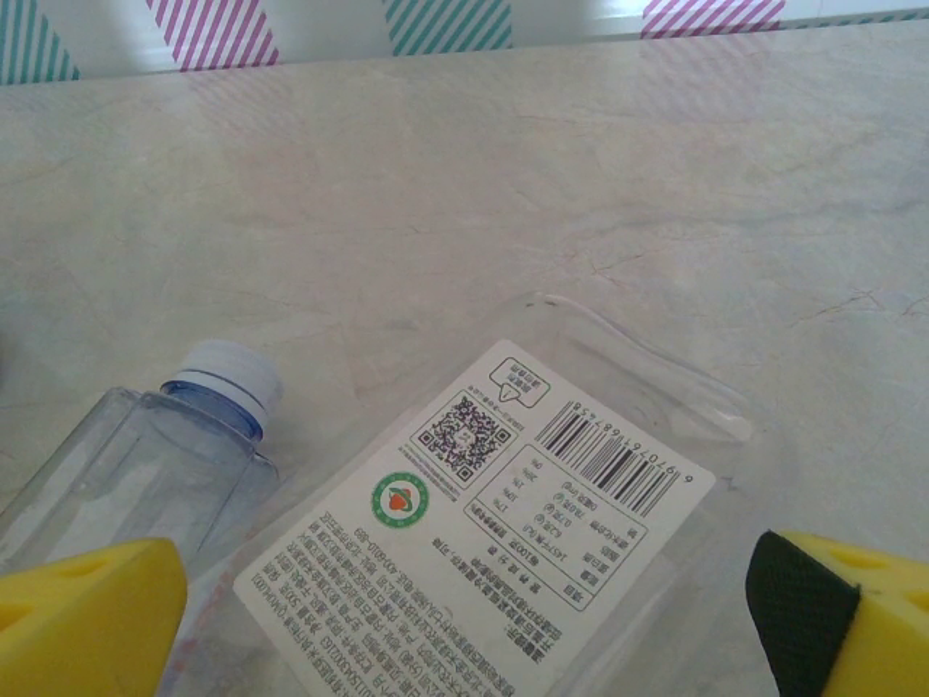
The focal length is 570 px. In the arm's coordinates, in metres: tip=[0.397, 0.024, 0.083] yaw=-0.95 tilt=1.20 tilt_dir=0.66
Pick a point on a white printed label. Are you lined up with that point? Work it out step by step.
White printed label: at (494, 552)
Where the gripper would land if lowered vertically: (479, 608)
Offset right in the image ≈ 0.003 m
Offset up in the image ≈ 0.010 m
Image right, in the arm's axes = (cos(yaw), sin(yaw)) = (cos(-0.95), sin(-0.95)) = (0.582, -0.813)
Image up, in the arm's axes = (-sin(yaw), cos(yaw)) = (0.813, 0.582)
Move = offset right * image right + offset up * image up = 0.003 * (0.582, -0.813) + 0.010 * (0.813, 0.582) = (0.010, 0.003) m
Target = tip + move = (0.397, 0.024) + (0.010, 0.003) = (0.407, 0.027) m
Length of the move = sqrt(0.010^2 + 0.003^2) = 0.010 m
Lined up (within 0.02 m)? 0.010 < 0.02, so yes
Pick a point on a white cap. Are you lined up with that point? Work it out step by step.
White cap: at (232, 378)
Where the gripper would land if lowered vertically: (479, 608)
Offset right in the image ≈ -0.073 m
Offset up in the image ≈ 0.070 m
Image right, in the arm's axes = (cos(yaw), sin(yaw)) = (cos(-0.95), sin(-0.95)) = (0.582, -0.813)
Image up, in the arm's axes = (-sin(yaw), cos(yaw)) = (0.813, 0.582)
Move = offset right * image right + offset up * image up = -0.073 * (0.582, -0.813) + 0.070 * (0.813, 0.582) = (0.014, 0.100) m
Target = tip + move = (0.397, 0.024) + (0.014, 0.100) = (0.411, 0.124) m
Length of the move = sqrt(0.014^2 + 0.100^2) = 0.101 m
Lined up (within 0.02 m)? 0.101 >= 0.02, so no
